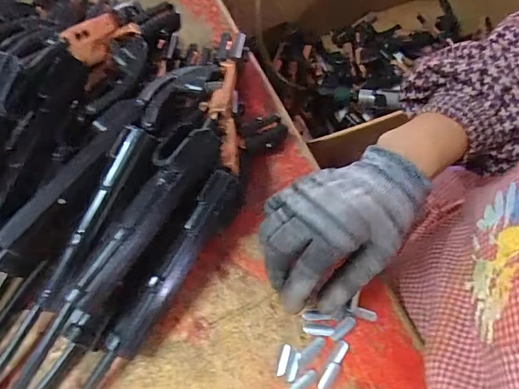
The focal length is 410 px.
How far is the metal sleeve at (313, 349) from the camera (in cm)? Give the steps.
Edge pixels: (302, 360), (324, 339)
Actual span ≈ 2.3 cm
Apparent span = sqrt((324 - 302)^2 + (360 - 339)^2) = 30 px
Distance from the camera = focal length * actual span / apparent span = 410 * 2.3 / 30 = 31.4 cm
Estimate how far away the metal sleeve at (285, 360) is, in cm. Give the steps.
Edge pixels: (288, 344), (279, 376)
Actual span ≈ 2.5 cm
Apparent span = sqrt((288 - 279)^2 + (376 - 344)^2) = 33 px
Distance from the camera = focal length * actual span / apparent span = 410 * 2.5 / 33 = 31.1 cm
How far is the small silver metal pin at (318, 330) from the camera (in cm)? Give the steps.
Edge pixels: (302, 328), (334, 331)
Actual span ≈ 2.5 cm
Apparent span = sqrt((334 - 302)^2 + (331 - 328)^2) = 32 px
Distance from the camera = focal length * actual span / apparent span = 410 * 2.5 / 32 = 32.0 cm
